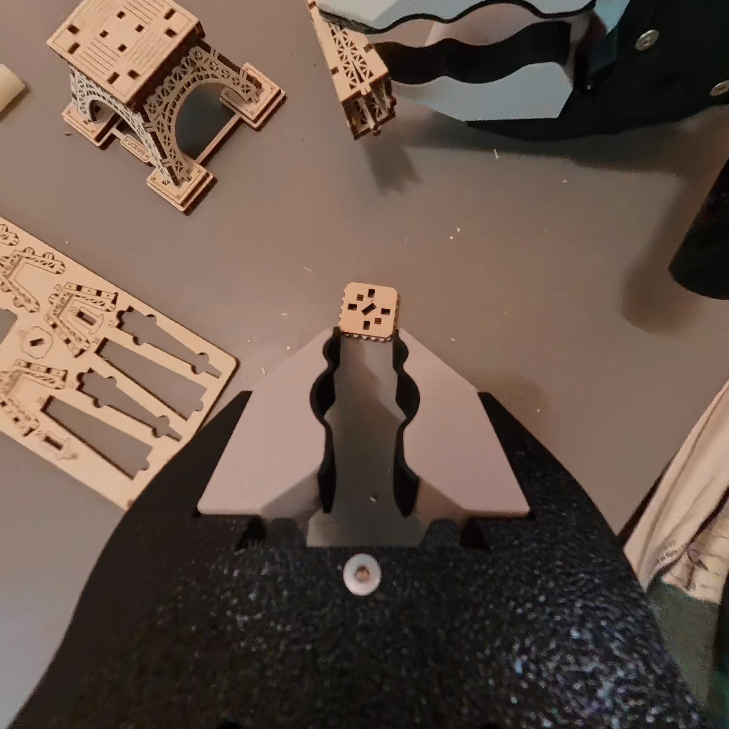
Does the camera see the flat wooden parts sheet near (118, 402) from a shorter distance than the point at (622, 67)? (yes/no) no
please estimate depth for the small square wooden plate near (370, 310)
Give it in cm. about 15.5 cm
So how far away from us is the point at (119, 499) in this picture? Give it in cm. about 15.0 cm
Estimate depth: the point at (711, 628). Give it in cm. about 16.2 cm
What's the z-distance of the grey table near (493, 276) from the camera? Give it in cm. about 15.7 cm
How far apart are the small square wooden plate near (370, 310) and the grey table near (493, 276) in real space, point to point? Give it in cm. about 6.6 cm
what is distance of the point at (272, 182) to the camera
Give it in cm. about 16.2 cm
